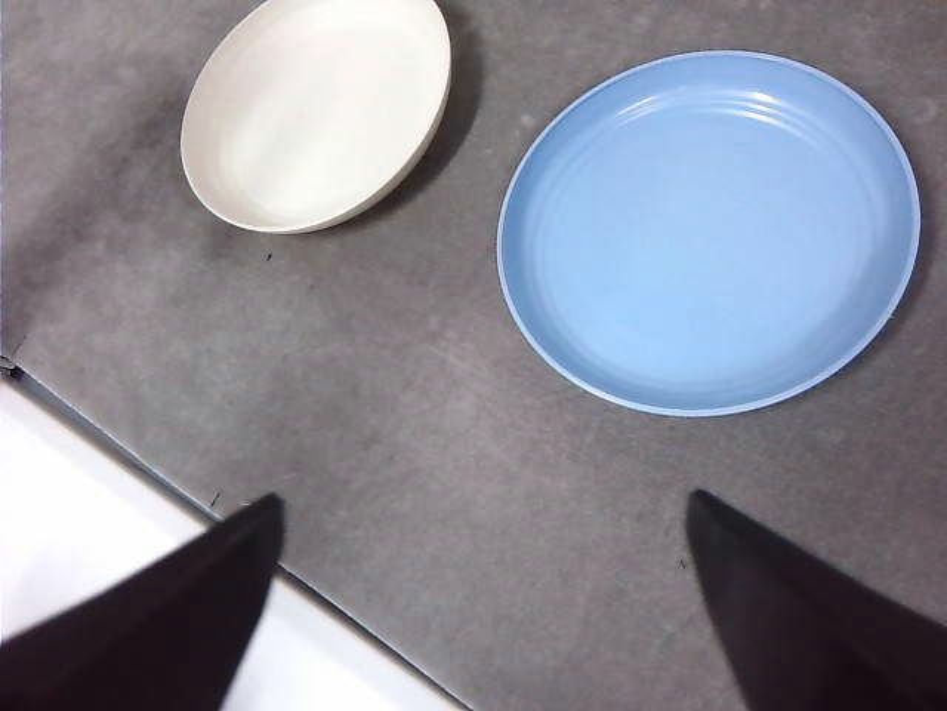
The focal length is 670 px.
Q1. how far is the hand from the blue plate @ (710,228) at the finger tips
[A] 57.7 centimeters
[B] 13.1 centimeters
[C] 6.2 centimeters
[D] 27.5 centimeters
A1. D

